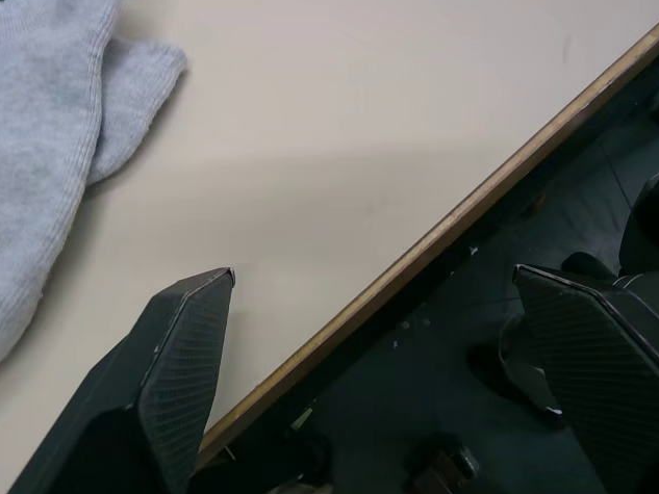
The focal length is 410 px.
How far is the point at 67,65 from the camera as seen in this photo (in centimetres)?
13.7

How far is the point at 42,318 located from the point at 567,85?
0.561ft

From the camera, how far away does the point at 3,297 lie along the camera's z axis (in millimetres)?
111

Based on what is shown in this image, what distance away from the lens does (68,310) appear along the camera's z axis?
0.115 m

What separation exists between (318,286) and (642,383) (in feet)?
0.240

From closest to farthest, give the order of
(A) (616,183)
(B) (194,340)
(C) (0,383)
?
1. (B) (194,340)
2. (C) (0,383)
3. (A) (616,183)

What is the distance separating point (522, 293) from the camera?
3.89 inches

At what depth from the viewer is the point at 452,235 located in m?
0.117

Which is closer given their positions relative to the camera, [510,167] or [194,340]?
[194,340]

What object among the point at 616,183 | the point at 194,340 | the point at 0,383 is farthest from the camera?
the point at 616,183

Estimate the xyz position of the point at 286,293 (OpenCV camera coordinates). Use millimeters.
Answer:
(-12, 13, 113)

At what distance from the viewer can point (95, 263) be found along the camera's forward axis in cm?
12.1

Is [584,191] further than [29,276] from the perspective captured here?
Yes

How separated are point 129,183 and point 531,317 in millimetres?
122

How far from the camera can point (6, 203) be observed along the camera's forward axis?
13.0 centimetres

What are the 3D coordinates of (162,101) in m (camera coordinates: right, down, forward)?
(-0.057, -0.050, 0.139)

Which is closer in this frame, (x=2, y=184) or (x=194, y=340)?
(x=194, y=340)

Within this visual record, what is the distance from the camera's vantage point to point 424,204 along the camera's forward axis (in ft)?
0.386

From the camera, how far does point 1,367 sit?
112mm

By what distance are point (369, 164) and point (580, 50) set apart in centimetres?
7.8

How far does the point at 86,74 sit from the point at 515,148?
0.142 m

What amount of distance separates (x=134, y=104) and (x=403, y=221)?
0.328 feet

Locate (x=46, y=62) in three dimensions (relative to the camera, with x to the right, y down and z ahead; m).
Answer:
(-0.098, -0.063, 0.139)
